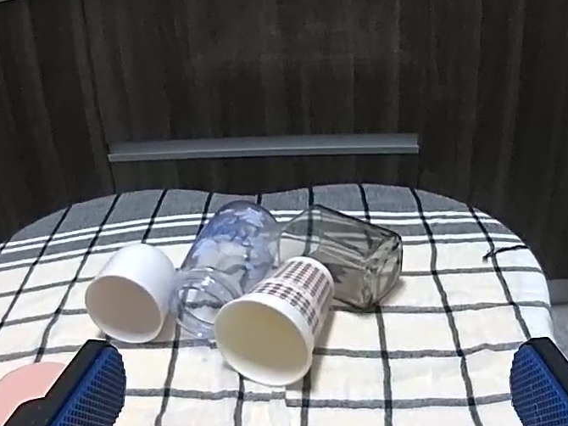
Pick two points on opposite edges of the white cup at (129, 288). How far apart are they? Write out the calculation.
Physical size ≈ 6.3 cm
Edges: (103, 267), (165, 318)
Size in the image = √((165 − 103)² + (318 − 267)²) = 80 px
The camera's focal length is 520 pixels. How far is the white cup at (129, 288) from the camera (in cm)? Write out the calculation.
Depth = focal length × physical size ÷ size in the image = 520 × 6.3 ÷ 80 = 41.0 cm
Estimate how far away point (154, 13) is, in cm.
83.3
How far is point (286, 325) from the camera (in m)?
0.348
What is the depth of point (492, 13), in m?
0.820
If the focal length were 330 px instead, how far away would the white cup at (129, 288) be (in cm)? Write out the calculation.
Depth = focal length × physical size ÷ size in the image = 330 × 6.3 ÷ 80 = 26.0 cm
